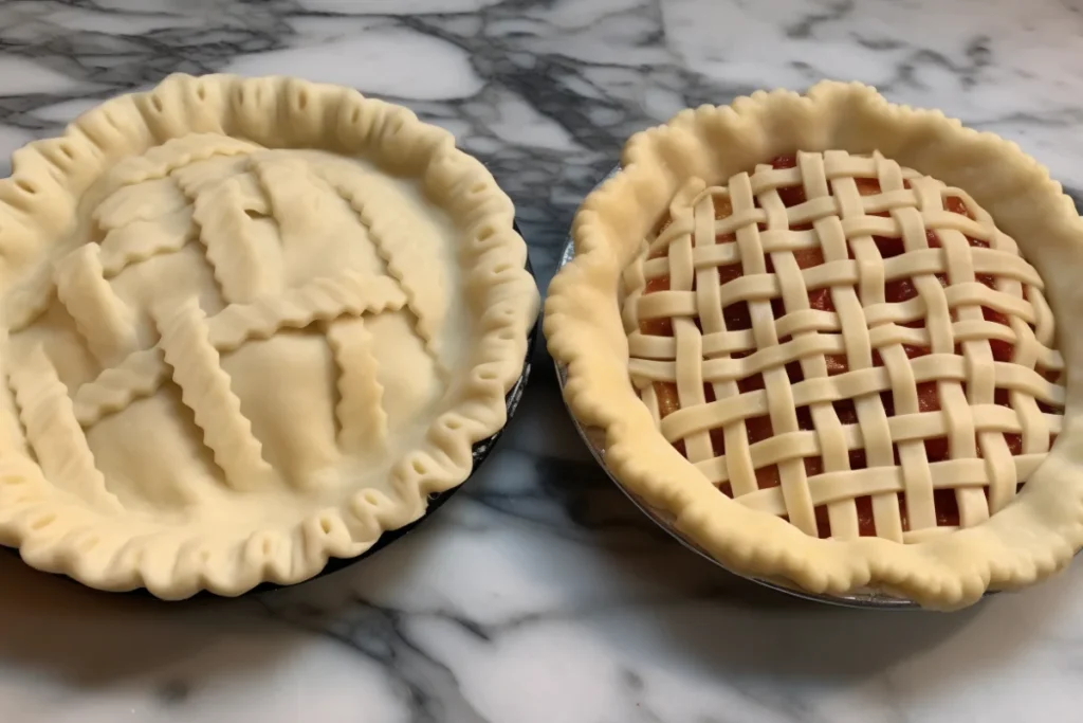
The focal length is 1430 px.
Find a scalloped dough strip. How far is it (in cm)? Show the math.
Position in the image: (237, 332)
Edge pixels: (75, 401), (387, 277)
Apparent size = √((387 - 75)² + (401 - 277)²) = 336 px
True size ≈ 15.0 cm
Distance from the camera = focal length · true size / apparent size = 1430 · 15.0 / 336 = 63.8 cm
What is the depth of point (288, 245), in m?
0.668
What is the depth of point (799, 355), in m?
0.659
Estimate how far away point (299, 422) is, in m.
0.639
